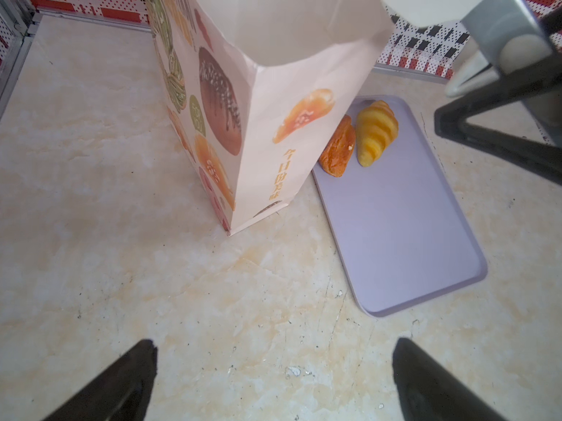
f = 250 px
Q1. Can you confirm the jaws are lined up with the reddish-brown croissant @ (337, 150) to within 50 millimetres? Write 1 for yes and 0 for no.
A1. 0

